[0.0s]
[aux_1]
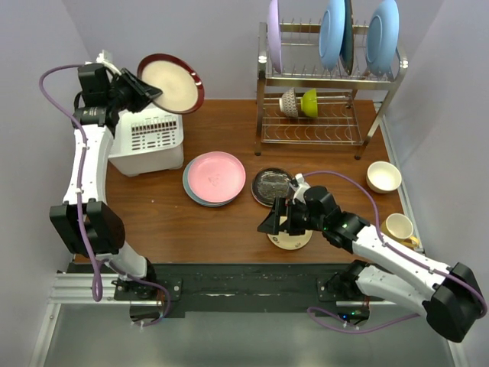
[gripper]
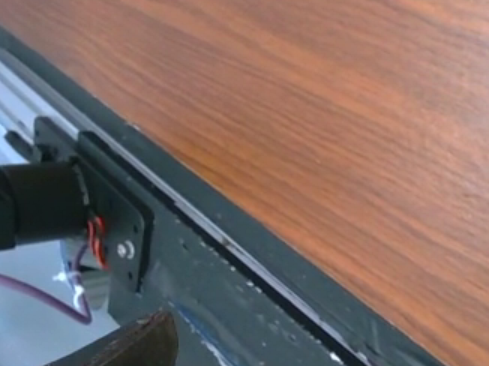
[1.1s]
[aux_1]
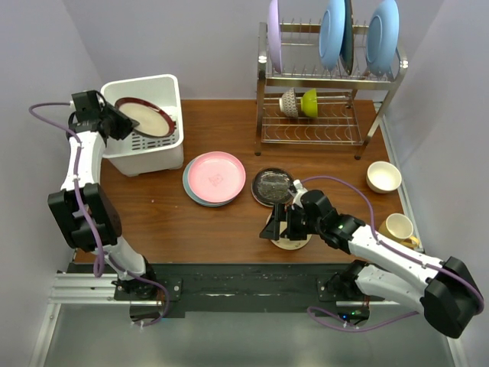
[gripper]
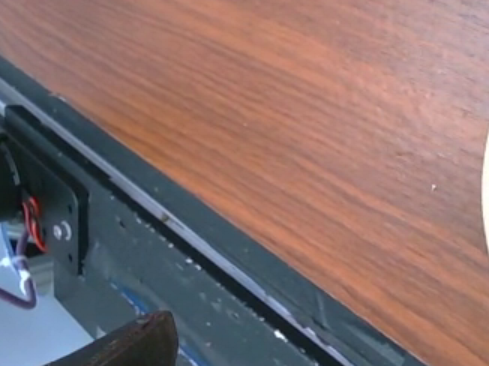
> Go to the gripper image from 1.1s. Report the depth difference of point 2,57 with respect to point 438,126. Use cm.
It's 29.0 cm deeper.
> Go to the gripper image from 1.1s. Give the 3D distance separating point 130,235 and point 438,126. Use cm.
That's roughly 23.5 cm.
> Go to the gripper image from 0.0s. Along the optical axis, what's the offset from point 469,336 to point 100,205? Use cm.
24.9 cm more distance.
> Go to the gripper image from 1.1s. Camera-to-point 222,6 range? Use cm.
27.9 cm from the camera.
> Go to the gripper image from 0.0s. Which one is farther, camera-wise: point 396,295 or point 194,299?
Point 194,299 is farther.
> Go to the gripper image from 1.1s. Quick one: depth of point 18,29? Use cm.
About 45.5 cm.
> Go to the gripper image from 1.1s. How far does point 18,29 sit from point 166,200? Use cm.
Approximately 18.8 cm.
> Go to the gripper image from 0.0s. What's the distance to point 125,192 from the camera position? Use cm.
45.8 cm or so.
